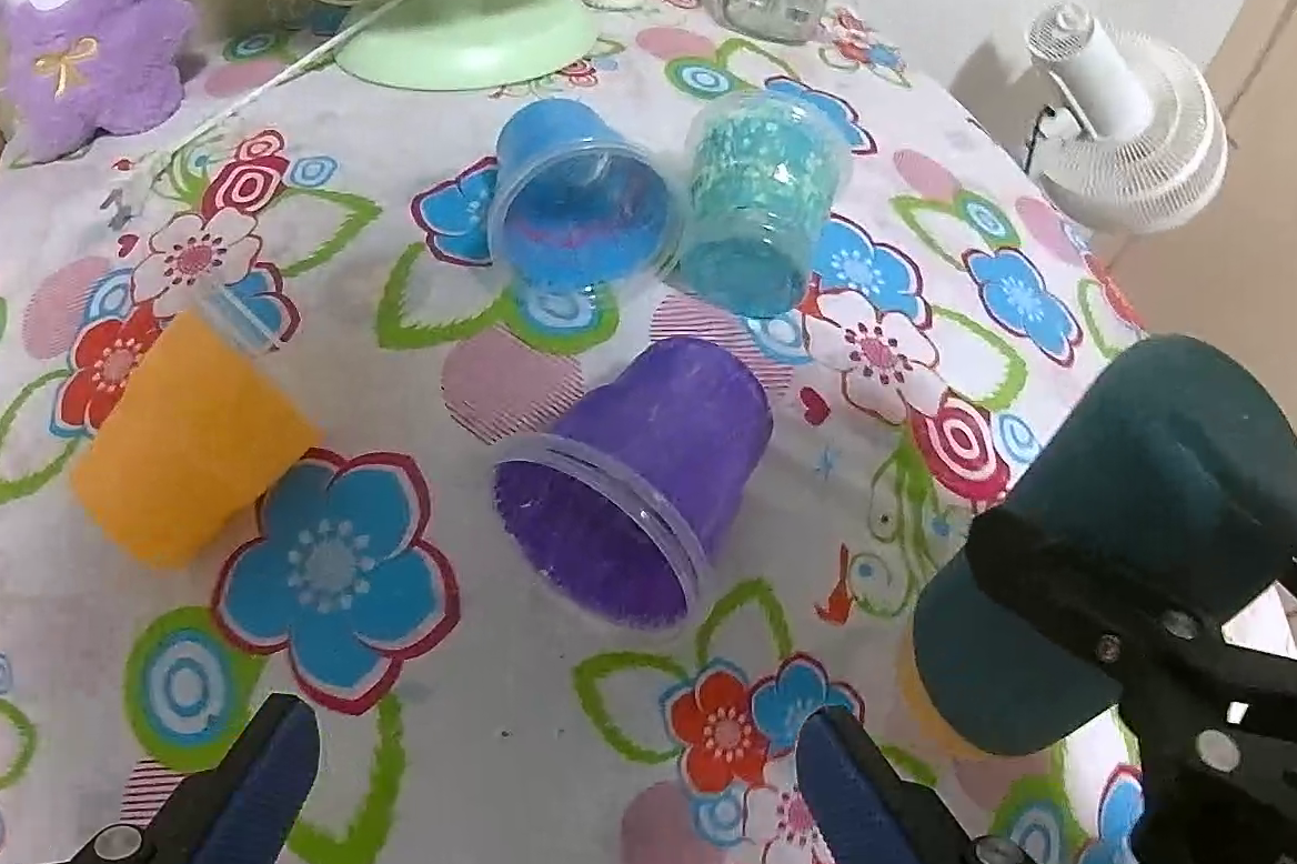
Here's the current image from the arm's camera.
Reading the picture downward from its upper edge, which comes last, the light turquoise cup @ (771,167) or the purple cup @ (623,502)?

The purple cup.

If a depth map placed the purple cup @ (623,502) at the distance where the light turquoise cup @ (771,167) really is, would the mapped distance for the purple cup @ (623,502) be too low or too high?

Too high.

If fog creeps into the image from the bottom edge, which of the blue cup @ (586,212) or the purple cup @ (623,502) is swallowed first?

The purple cup.

